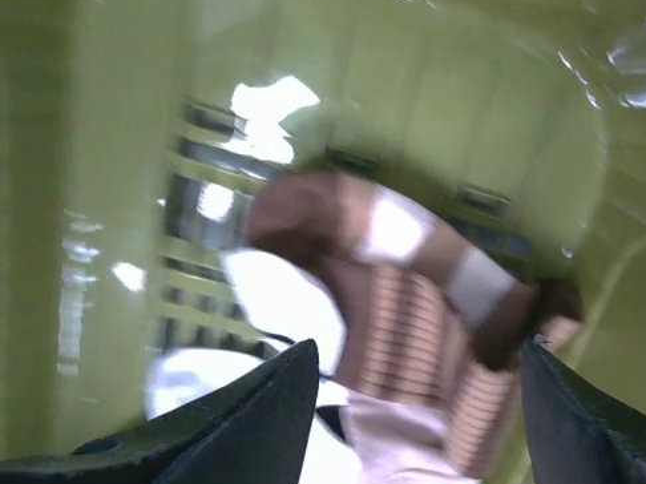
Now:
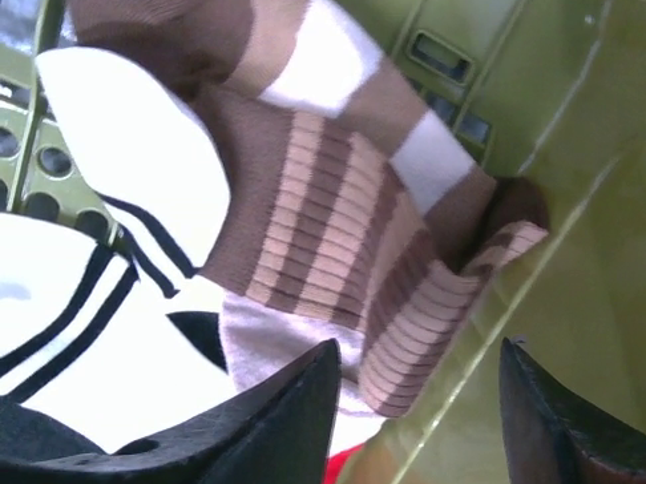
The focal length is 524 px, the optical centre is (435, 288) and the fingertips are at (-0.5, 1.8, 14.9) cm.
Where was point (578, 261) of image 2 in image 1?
[607, 344]
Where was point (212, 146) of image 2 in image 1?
[327, 295]
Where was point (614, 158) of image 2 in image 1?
[629, 255]
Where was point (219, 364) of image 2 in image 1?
[348, 443]
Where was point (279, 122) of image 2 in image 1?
[369, 274]
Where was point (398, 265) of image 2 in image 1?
[460, 362]
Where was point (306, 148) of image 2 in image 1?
[388, 288]
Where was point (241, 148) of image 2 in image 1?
[347, 293]
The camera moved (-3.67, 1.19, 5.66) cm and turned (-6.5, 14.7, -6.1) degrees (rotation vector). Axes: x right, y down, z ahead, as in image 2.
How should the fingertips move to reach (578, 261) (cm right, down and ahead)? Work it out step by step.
In image 1: (607, 344)
Lens distortion: small
Without the rotation = (607, 344) rotated by (6.5, -14.7, 6.1) degrees = (463, 293)
Disparity in x = 463 − 578 = -115 px
Pixels from centre = 463 − 435 = 28 px
Depth = (focal length × move right − pixels from centre × move ahead) ÷ disparity = (524 × (-3.67) − 28 × 5.66) ÷ (-115) = (-1923.08 − 158.48) ÷ (-115) = -2081.56 ÷ (-115) = 18.1 cm
Right of the camera = (x − centre x) × depth ÷ focal length = (578 − 435) × 18.1 ÷ 524 = 4.9 cm
Down from the camera = (y − centre y) × depth ÷ focal length = (261 − 288) × 18.1 ÷ 524 = -0.9 cm
Offset = (right, down, depth) − fingertips = (4.9, -0.9, 18.1) − (-0.5, 1.8, 14.9) = (5.4, -2.7, 3.2) cm
If I closed now, would that point be between the fingertips? no
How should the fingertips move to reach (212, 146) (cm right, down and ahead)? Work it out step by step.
In image 1: (327, 295)
Lens distortion: small
Without the rotation = (327, 295) rotated by (6.5, -14.7, 6.1) degrees = (178, 213)
Disparity in y = 213 − 146 = 67 px
Pixels from centre = 213 − 288 = -75 px
Depth = (focal length × move down − pixels from centre × move ahead) ÷ disparity = (524 × 1.19 − (-75) × 5.66) ÷ 67 = (623.56 − (-424.5)) ÷ 67 = 1048.06 ÷ 67 = 15.6 cm
Right of the camera = (x − centre x) × depth ÷ focal length = (212 − 435) × 15.6 ÷ 524 = -6.6 cm
Down from the camera = (y − centre y) × depth ÷ focal length = (146 − 288) × 15.6 ÷ 524 = -4.2 cm
Offset = (right, down, depth) − fingertips = (-6.6, -4.2, 15.6) − (-0.5, 1.8, 14.9) = (-6.1, -6.0, 0.7) cm
If I closed now, would that point be between the fingertips? no
